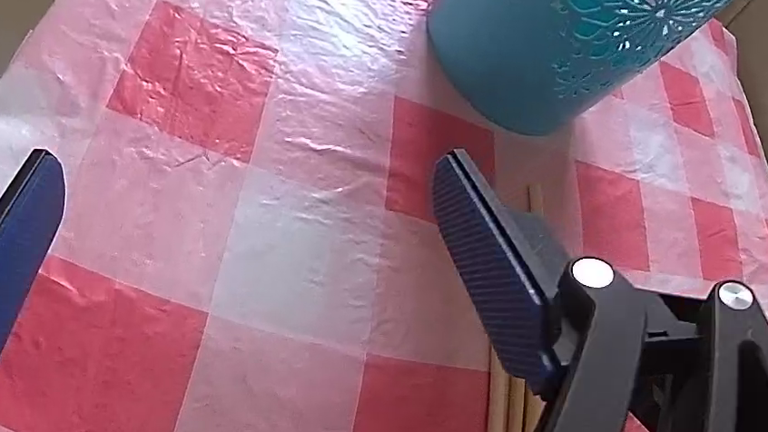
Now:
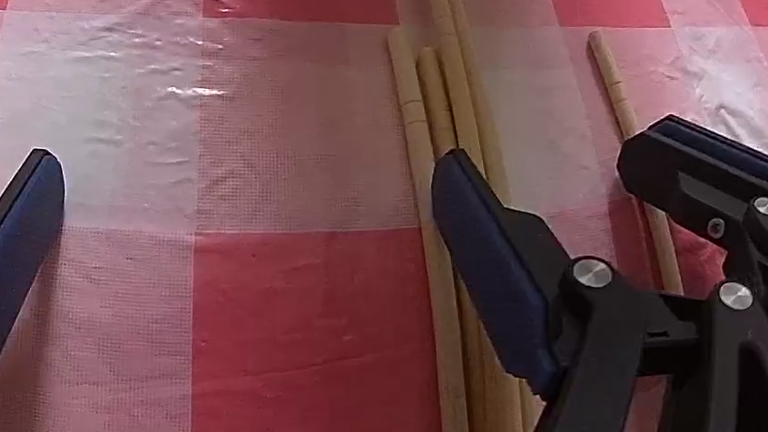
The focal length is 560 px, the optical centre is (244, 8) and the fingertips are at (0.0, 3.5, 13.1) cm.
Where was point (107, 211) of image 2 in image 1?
[312, 331]
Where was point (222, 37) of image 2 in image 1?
[394, 226]
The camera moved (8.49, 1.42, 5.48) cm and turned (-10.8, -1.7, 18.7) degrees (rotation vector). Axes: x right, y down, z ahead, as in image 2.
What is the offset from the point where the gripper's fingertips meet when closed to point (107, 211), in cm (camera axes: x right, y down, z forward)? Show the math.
In image 1: (312, 331)
Lens distortion: too large to triangulate
Depth ≈ 11.7 cm
Right of the camera ≈ -3.1 cm
Down from the camera ≈ 4.6 cm
Offset = (right, down, depth) - fingertips = (-3.1, 4.6, 11.7) - (0.0, 3.5, 13.1) = (-3.1, 1.1, -1.4) cm
Would closing now pinch that exact spot? maybe
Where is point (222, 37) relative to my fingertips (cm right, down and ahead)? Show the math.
In image 1: (394, 226)
Lens distortion: too large to triangulate
Depth ≈ 14.5 cm
Right of the camera = (x - centre x) * depth / focal length = (222 - 244) * 14.5 / 560 = -0.6 cm
Down from the camera = (y - centre y) * depth / focal length = (37 - 8) * 14.5 / 560 = 0.8 cm
Offset = (right, down, depth) - fingertips = (-0.6, 0.8, 14.5) - (0.0, 3.5, 13.1) = (-0.6, -2.7, 1.4) cm
Would closing now pinch that exact spot? no
